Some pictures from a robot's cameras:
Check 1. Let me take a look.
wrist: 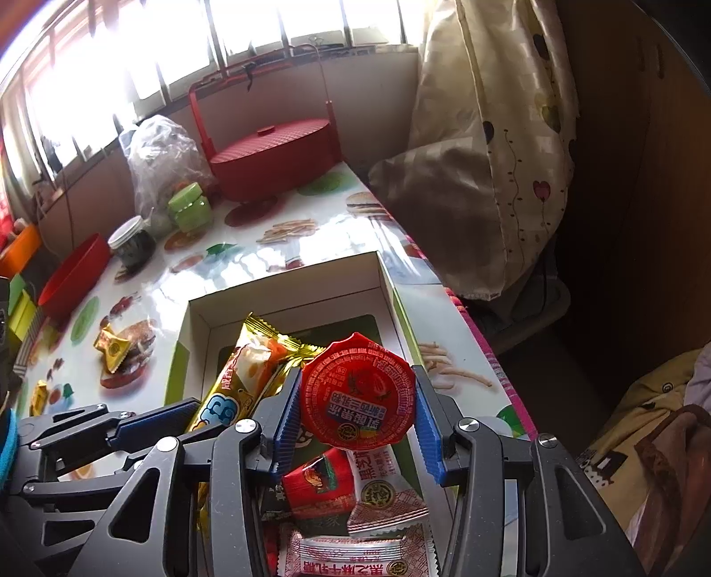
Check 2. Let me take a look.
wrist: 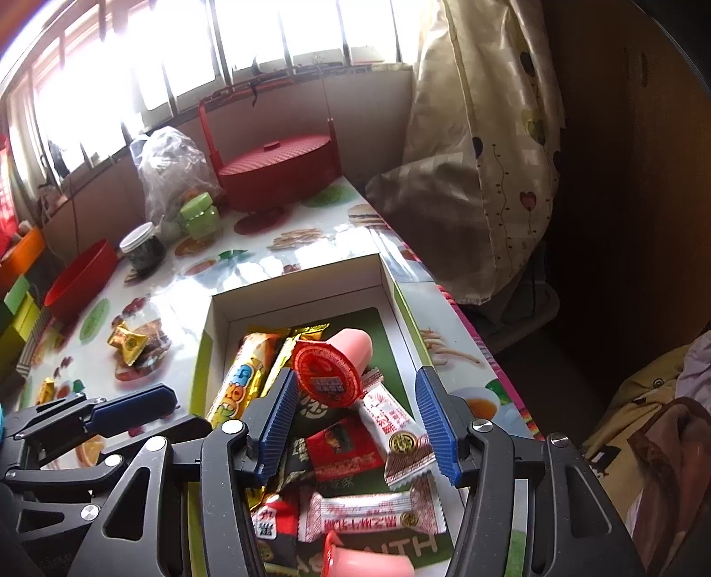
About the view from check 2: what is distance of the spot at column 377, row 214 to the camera 33.9 cm.
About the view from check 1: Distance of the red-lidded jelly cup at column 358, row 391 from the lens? 10.0 cm.
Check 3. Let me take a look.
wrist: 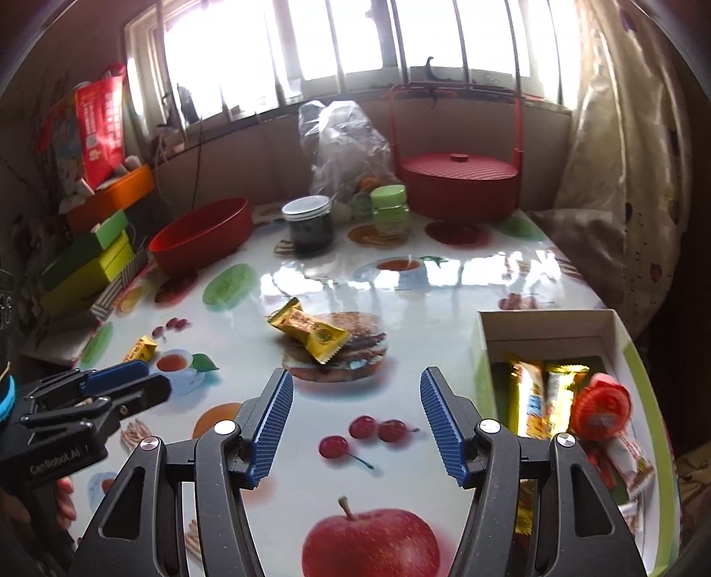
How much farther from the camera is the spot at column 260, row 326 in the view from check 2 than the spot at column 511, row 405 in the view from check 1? 9.2 cm.
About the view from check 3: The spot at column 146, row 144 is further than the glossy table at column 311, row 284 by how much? 18.8 cm.
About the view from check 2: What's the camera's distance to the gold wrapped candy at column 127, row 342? 21.6 cm.
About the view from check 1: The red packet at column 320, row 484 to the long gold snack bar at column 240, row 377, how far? 6.5 cm.
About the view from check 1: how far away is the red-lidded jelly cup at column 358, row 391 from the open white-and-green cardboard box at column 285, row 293 11.1 cm.
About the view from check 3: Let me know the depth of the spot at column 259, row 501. 14.2 cm.
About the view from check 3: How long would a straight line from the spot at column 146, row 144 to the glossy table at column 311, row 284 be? 70.8 cm.
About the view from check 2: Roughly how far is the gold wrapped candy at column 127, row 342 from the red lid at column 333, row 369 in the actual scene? 24.5 cm.
